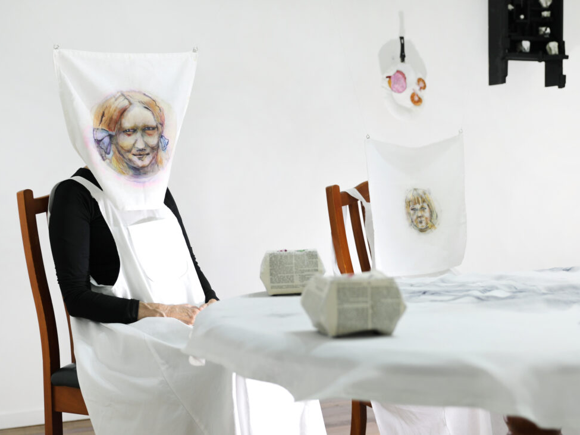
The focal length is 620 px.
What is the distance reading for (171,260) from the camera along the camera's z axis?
1525 mm

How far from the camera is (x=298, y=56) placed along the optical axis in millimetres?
2448

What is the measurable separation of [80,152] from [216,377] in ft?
2.15

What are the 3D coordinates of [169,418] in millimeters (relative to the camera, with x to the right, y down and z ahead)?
(-229, 384, 1184)

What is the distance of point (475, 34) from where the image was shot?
2.72 m

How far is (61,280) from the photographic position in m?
1.34

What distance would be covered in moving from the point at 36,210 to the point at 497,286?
98 centimetres

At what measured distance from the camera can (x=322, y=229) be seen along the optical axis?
8.15 ft

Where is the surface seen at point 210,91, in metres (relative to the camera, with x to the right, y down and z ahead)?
(-0.30, -0.47, 2.33)

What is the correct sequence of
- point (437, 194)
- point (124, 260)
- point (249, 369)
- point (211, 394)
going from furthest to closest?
point (437, 194) → point (124, 260) → point (211, 394) → point (249, 369)

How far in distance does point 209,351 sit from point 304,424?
62cm

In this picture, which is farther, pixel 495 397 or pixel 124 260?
pixel 124 260

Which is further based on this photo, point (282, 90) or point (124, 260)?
point (282, 90)

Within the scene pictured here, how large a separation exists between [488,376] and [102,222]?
113cm

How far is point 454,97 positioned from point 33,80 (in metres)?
1.69

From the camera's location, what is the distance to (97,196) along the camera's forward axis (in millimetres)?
1460

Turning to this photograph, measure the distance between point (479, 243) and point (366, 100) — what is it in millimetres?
806

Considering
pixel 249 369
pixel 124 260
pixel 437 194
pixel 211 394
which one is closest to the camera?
pixel 249 369

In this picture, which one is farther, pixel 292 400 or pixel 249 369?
pixel 292 400

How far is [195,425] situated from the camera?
1.19m

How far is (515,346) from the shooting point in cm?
56

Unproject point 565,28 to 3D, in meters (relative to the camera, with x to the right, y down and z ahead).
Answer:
(1.26, -0.86, 2.84)

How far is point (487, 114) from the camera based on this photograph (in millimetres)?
2742
